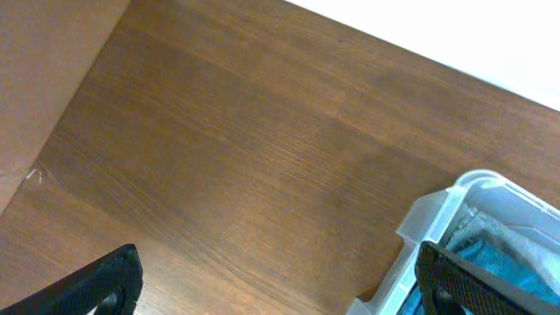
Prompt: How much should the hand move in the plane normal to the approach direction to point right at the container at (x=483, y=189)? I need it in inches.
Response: 8.3 in to the right, 3.4 in down.

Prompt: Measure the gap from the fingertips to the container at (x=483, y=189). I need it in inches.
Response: ~11.3 in.

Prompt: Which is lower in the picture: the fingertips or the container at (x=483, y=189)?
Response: The fingertips.

